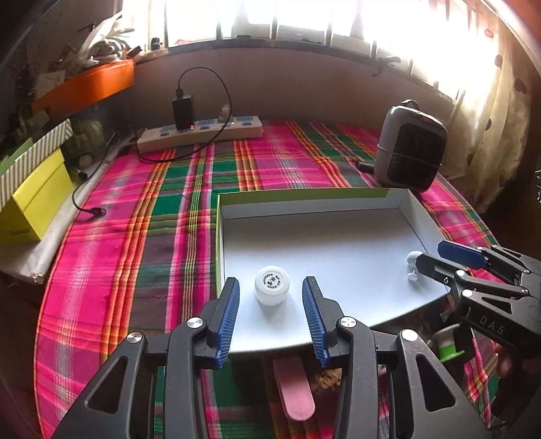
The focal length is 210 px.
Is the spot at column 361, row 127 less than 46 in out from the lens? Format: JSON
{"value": true}
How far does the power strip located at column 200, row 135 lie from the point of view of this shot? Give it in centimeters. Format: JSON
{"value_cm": 35.1}
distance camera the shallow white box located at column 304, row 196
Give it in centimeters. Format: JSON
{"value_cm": 21.6}
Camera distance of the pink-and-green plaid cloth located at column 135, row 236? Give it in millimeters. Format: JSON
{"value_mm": 199}
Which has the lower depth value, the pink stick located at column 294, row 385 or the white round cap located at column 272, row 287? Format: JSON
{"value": "pink stick"}
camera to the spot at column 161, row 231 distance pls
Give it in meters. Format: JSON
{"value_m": 0.207}
